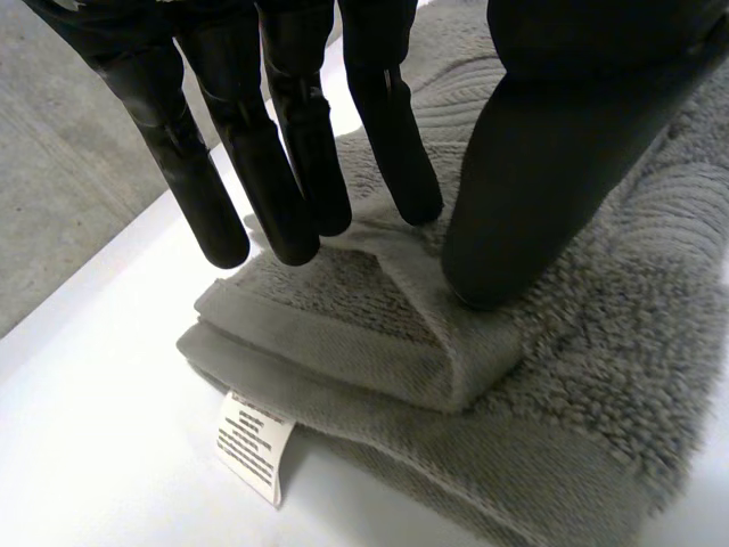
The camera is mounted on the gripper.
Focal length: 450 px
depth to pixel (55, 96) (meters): 0.50
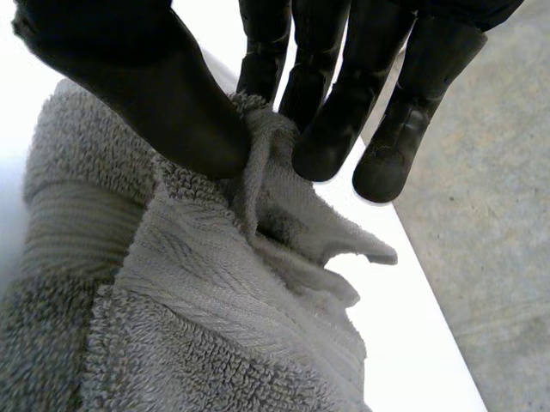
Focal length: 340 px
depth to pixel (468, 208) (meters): 0.59
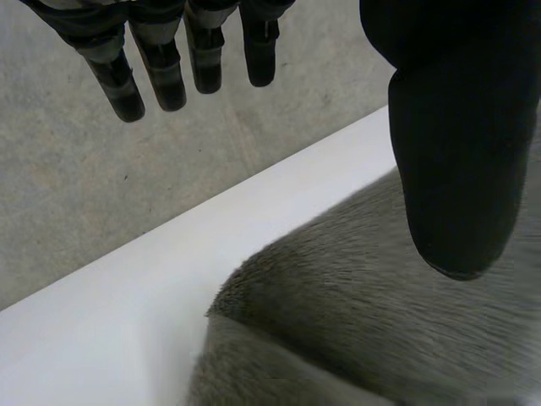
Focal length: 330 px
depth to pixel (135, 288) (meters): 0.42
